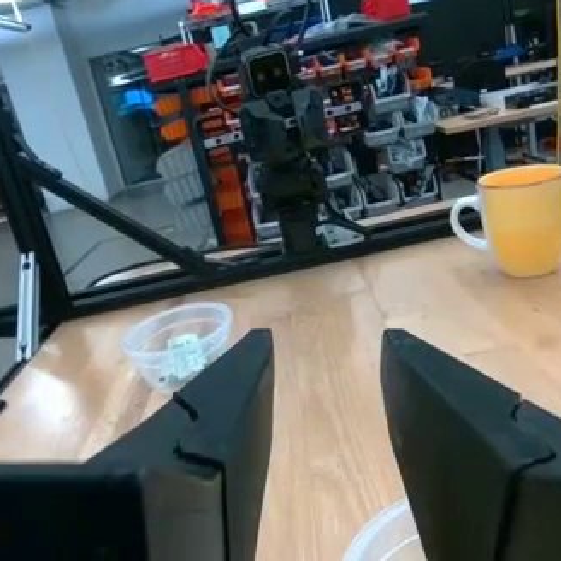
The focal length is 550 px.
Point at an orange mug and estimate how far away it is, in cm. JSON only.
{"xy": [520, 200], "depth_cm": 52.9}
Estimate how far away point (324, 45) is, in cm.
208.5
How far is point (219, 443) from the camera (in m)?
0.062
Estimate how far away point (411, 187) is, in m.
2.257
